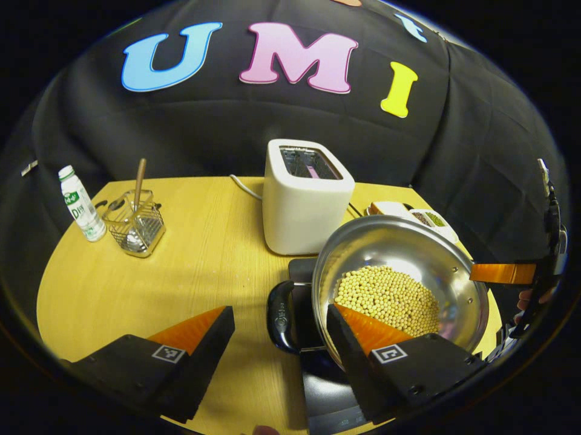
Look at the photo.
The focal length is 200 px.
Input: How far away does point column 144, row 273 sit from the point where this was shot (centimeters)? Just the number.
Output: 25.3
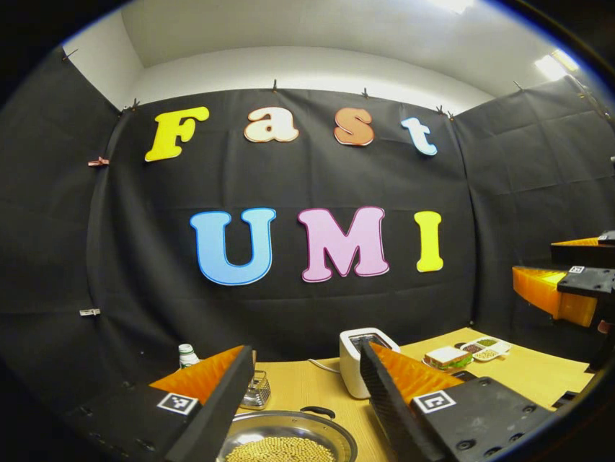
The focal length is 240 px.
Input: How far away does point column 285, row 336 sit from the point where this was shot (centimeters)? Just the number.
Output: 80.9
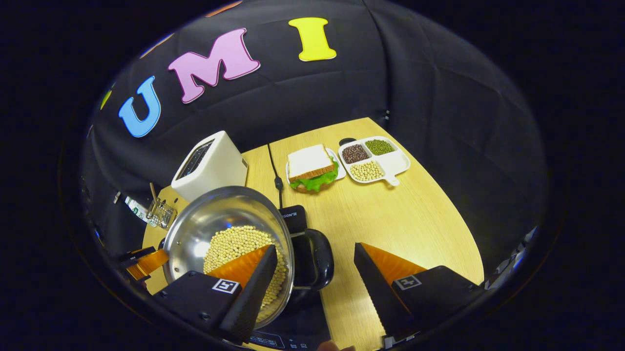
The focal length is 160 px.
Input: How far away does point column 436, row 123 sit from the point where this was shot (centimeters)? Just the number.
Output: 52.1
